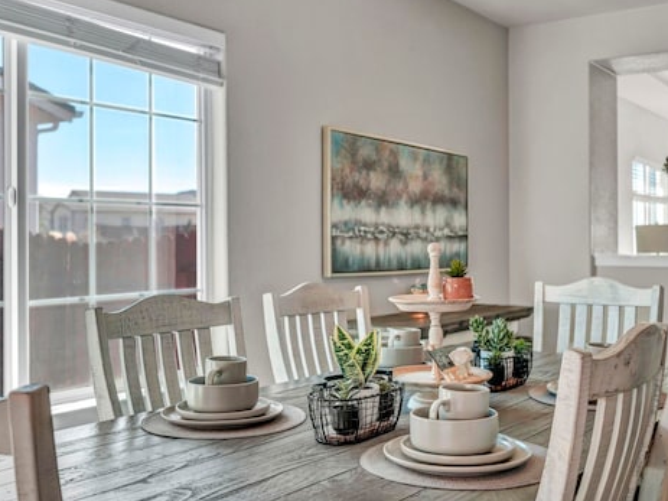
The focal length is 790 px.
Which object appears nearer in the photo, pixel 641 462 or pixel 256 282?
pixel 641 462

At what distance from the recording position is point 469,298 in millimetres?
2093

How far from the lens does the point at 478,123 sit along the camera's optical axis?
5080 millimetres

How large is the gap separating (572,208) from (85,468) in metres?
4.27

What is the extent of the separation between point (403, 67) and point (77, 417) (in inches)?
102

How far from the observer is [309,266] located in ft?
12.2

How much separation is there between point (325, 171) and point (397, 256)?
737mm

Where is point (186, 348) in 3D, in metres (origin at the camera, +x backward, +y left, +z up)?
(-2.16, 0.40, -0.27)

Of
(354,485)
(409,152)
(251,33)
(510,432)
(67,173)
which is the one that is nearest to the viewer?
(354,485)

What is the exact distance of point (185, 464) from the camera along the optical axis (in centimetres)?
145

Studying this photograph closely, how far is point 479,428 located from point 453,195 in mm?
3518

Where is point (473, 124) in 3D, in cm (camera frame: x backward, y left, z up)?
(-504, -91, 81)

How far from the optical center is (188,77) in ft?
10.3

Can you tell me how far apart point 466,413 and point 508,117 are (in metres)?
4.30

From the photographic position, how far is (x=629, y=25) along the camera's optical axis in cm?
487

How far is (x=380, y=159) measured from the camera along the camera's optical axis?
4.15 meters

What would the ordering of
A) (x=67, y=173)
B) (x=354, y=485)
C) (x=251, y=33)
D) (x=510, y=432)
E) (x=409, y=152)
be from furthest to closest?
(x=409, y=152), (x=251, y=33), (x=67, y=173), (x=510, y=432), (x=354, y=485)

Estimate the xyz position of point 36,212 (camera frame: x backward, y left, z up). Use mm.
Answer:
(-2703, 993, 126)

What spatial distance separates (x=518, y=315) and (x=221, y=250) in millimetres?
1899

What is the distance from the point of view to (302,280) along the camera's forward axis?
3.67 metres

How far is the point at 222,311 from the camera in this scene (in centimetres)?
228

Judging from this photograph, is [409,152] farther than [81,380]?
Yes

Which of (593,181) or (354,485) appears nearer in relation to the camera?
(354,485)
